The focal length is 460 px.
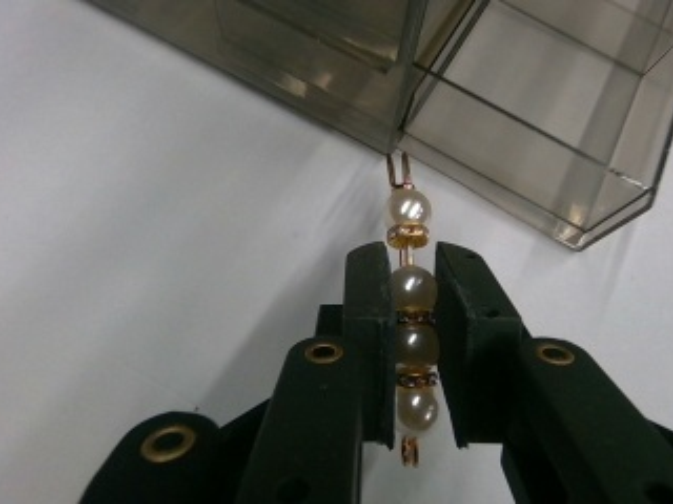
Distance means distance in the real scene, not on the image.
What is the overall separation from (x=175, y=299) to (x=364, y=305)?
64 mm

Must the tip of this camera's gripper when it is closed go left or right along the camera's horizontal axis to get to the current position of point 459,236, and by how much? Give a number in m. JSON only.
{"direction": "right", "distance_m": 0.019}

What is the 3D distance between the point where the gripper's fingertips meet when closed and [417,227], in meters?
0.016

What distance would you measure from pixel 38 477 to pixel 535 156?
143 millimetres

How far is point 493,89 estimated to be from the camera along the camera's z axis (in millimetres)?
152

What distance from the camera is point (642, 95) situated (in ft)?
0.503

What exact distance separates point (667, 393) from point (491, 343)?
0.274 ft

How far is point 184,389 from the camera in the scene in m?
0.116

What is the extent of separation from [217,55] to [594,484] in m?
0.143

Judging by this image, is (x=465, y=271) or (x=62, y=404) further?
(x=62, y=404)

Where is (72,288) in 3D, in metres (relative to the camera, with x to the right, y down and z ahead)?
(-0.069, 0.010, 0.124)

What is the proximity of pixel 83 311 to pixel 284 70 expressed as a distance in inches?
3.31

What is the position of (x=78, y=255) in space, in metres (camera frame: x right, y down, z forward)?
(-0.069, 0.001, 0.128)

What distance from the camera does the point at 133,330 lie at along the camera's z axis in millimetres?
121

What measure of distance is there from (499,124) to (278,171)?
0.064 m

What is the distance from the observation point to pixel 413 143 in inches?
5.46

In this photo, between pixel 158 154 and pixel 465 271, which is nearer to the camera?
pixel 465 271

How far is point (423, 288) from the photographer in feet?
0.313

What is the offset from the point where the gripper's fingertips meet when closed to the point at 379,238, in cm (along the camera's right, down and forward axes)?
(-0.6, -1.1, 1.6)

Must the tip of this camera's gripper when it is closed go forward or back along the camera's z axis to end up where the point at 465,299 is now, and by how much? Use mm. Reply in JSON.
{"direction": "back", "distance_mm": 32}

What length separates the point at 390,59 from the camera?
105 millimetres

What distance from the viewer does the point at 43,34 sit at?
6.02 inches

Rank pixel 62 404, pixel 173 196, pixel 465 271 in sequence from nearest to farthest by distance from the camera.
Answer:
pixel 465 271
pixel 62 404
pixel 173 196

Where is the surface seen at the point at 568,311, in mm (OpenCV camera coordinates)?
(67, 17, 127)

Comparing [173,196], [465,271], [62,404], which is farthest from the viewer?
[173,196]

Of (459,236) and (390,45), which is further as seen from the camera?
(459,236)

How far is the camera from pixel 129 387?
11.6 centimetres
